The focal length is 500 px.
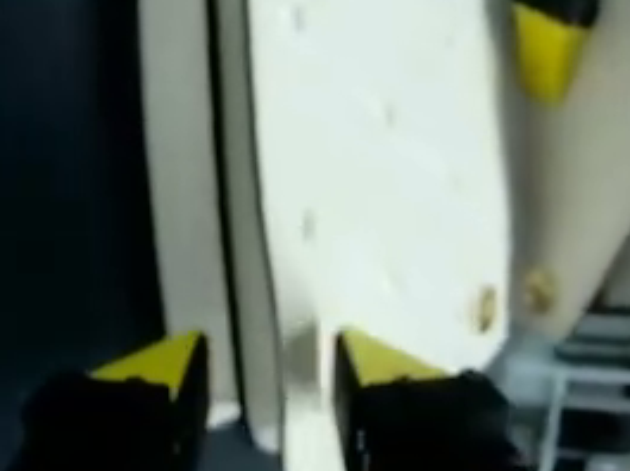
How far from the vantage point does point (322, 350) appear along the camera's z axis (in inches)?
4.89

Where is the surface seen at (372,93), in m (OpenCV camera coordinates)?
(0.015, -0.036, 0.127)

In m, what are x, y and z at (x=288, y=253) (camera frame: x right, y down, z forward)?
(-0.006, 0.004, 0.112)

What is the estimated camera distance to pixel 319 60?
0.367 feet

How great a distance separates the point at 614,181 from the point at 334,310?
0.120 meters

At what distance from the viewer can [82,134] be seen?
12.1 cm

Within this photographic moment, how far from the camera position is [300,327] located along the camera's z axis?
11.8 centimetres

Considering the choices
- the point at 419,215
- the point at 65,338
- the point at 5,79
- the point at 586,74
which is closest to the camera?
the point at 5,79

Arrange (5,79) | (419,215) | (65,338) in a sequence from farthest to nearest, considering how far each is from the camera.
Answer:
(419,215), (65,338), (5,79)

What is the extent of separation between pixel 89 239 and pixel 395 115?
3.53 inches

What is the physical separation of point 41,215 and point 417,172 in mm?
103

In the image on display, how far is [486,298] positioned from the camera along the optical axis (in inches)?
7.25

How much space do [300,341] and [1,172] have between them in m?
0.082

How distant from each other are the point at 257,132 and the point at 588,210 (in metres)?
0.141

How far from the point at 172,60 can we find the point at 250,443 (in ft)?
0.472

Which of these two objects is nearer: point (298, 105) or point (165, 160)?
point (298, 105)

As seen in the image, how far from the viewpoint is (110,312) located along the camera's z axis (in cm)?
13.3

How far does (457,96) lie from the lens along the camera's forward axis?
157mm

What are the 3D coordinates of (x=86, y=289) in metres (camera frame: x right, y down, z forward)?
(-0.061, 0.016, 0.127)

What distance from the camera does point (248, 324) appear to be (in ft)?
0.423

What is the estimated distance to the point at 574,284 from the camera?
18.5cm

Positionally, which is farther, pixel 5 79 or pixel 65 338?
pixel 65 338

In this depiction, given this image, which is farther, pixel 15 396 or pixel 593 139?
pixel 593 139
